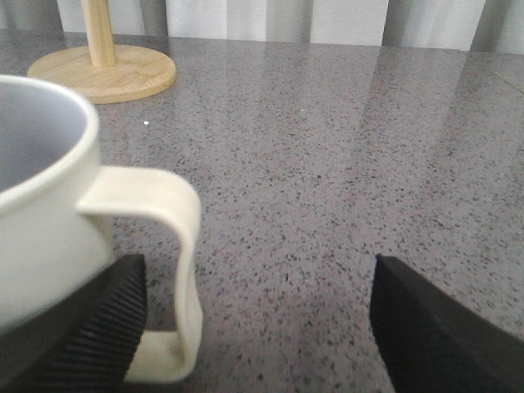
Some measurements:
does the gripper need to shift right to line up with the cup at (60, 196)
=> no
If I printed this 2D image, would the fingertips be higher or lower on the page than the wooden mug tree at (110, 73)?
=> lower
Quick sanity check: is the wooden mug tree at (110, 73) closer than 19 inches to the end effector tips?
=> yes
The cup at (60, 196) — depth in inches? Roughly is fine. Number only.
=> 4
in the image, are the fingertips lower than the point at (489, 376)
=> no
